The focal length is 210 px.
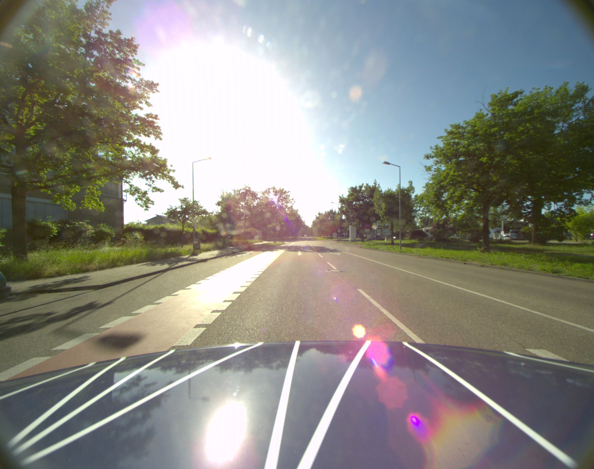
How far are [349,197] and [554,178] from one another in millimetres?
24690

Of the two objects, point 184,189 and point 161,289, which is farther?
point 184,189

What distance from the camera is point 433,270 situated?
1042cm

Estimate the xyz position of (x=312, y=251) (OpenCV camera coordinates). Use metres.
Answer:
(1.54, 1.50, 22.03)

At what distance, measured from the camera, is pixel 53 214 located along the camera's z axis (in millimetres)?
17169

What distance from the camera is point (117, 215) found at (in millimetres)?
23242

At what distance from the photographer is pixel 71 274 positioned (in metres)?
9.07

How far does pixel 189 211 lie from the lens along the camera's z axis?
2047cm

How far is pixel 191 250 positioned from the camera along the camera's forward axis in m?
19.6

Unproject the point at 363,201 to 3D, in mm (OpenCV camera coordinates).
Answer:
(11052, -5907, 35112)

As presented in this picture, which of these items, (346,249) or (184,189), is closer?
(184,189)

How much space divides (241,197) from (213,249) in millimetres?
21315

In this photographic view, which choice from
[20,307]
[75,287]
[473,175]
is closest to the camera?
[20,307]

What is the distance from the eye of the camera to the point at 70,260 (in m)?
9.81

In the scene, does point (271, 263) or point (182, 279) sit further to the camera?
point (271, 263)

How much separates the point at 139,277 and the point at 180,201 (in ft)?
47.7

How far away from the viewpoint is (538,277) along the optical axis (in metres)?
8.44

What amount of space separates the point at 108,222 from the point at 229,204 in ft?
46.7

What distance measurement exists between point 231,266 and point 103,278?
5433 mm

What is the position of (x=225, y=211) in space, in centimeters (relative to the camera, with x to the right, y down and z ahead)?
(-1148, -406, 3278)

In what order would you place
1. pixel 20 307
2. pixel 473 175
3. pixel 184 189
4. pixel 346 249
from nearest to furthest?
pixel 20 307 → pixel 473 175 → pixel 184 189 → pixel 346 249

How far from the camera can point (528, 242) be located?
19.7m

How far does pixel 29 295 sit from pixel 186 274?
15.1 feet
